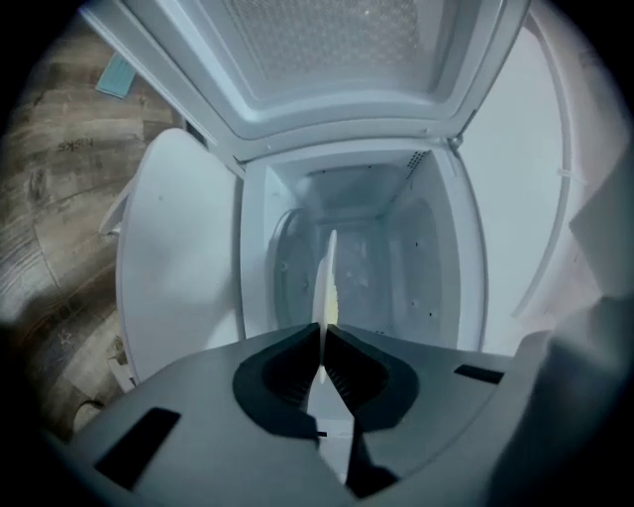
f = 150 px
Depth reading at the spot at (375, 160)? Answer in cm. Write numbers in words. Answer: Fourteen centimetres.
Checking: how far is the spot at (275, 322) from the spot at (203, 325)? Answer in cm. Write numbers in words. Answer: Seven centimetres.
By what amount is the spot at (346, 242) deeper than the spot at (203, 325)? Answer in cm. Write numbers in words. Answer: Twenty-eight centimetres.
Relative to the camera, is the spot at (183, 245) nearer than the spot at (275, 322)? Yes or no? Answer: Yes.
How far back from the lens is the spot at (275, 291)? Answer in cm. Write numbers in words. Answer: Fifteen centimetres.
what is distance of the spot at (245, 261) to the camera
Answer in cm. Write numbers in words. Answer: Fourteen centimetres.
